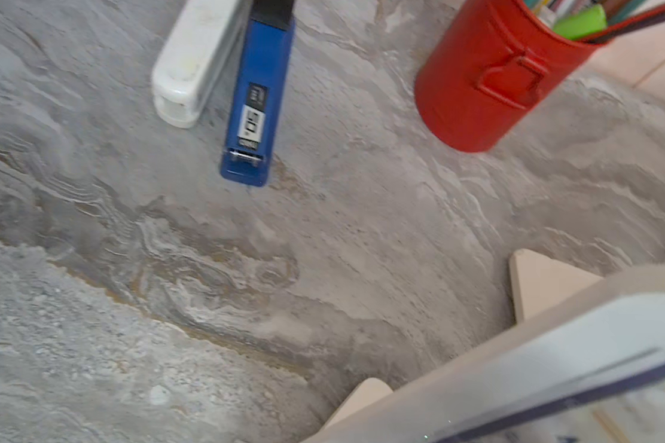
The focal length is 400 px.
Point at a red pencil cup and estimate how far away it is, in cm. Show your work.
Position in the image: (502, 61)
Edge pixels: (462, 7), (544, 97)
Apparent size = sqrt((544 - 462)^2 + (97 - 7)^2) = 122 px
Actual size ≈ 8.0 cm
Depth = focal length * actual size / apparent size = 400 * 8.0 / 122 = 26.2 cm
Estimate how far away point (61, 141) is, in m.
0.248
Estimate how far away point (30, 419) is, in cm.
20.7
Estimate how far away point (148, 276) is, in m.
0.242
